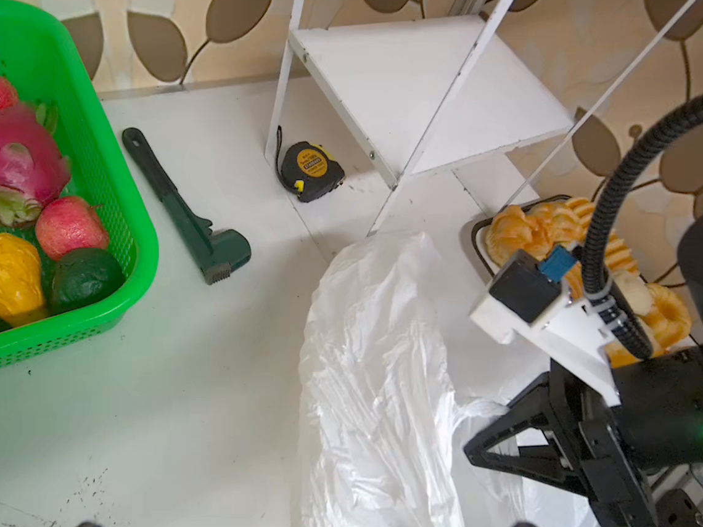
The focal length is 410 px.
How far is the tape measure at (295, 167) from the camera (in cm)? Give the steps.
Real span: about 6.9 cm
Opposite edges: (281, 182), (318, 145)
Span in pixels = sqrt((318 - 281)^2 + (182 - 145)^2) = 52 px
Depth = focal length * real span / span in pixels = 410 * 6.9 / 52 = 54.4 cm
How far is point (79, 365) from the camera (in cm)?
38.4
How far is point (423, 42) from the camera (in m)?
0.474
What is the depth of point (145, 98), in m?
0.554
